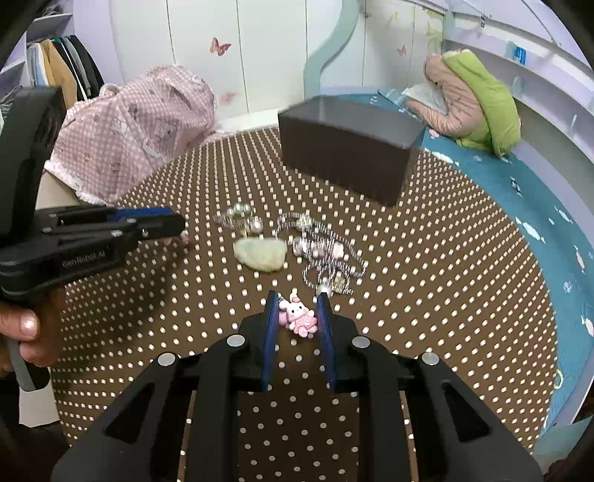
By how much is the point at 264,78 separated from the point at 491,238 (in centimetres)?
144.0

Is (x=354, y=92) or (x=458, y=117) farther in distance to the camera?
(x=354, y=92)

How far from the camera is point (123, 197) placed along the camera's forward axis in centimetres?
26.1

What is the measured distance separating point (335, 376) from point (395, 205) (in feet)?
0.615

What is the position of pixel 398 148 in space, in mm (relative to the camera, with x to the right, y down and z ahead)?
(84, -77, 165)

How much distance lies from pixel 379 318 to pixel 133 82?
39.72 inches

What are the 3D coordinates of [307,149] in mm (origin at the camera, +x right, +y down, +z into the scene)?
(12, -97, 229)

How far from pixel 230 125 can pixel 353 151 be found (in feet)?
3.981

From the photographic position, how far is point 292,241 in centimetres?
19.1

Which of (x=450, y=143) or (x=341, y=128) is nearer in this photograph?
(x=341, y=128)

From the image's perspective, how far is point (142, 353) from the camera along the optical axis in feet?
0.428

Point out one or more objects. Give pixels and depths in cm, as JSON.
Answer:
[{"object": "pink bunny charm", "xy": [302, 316], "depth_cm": 14.1}]

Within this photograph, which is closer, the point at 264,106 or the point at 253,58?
the point at 253,58

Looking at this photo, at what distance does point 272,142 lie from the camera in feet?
1.025

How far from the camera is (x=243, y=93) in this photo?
3.877 feet

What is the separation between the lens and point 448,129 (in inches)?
34.92

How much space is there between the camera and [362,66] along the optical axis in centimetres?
116.2

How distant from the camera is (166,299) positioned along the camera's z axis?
0.161m
